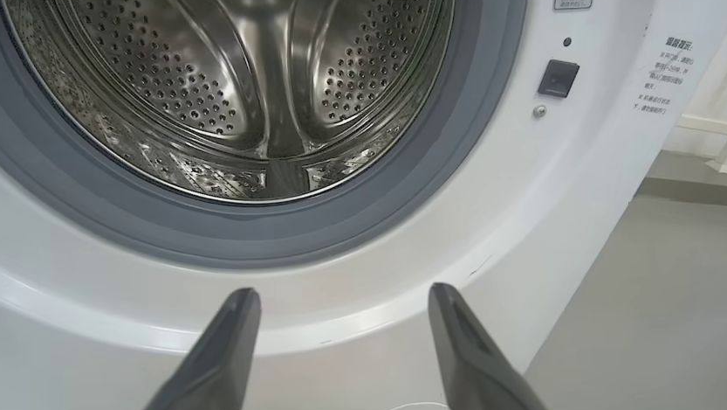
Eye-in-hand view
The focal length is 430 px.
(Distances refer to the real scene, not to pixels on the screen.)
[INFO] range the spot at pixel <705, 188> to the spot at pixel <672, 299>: 580mm
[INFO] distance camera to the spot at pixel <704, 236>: 1162mm
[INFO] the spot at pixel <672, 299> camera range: 911mm
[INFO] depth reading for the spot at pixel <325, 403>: 368mm
